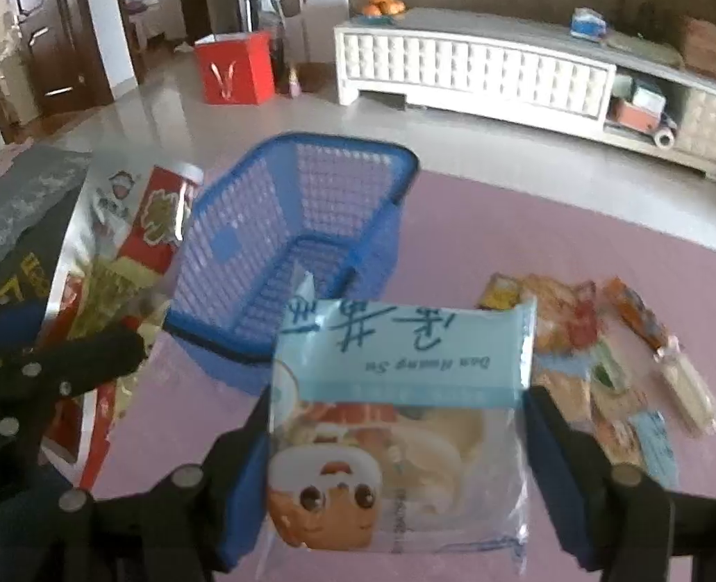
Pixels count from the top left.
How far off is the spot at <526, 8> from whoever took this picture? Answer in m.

Around 1.408 m.

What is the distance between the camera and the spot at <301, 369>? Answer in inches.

That's 3.9 in.

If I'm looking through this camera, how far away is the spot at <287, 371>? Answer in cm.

I'd estimate 10.0 cm.

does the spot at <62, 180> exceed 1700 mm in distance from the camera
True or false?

False.

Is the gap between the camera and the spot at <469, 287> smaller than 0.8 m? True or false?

True.

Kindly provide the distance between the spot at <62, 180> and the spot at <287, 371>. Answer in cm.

About 91.6 cm.

